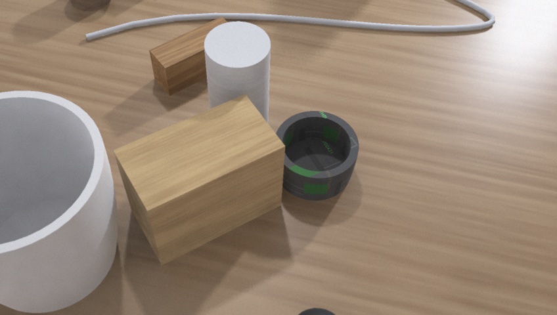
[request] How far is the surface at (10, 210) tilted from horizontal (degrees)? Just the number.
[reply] 78
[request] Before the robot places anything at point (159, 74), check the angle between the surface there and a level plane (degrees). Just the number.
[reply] 90
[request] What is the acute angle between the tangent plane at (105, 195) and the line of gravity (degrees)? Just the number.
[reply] 2
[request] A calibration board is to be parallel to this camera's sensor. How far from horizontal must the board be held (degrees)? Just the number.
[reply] 36
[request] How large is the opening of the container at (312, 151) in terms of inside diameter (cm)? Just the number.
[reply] 4.3
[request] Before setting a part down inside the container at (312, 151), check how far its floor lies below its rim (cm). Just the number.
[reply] 2.3
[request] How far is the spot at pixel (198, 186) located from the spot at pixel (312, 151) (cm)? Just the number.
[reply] 11.1
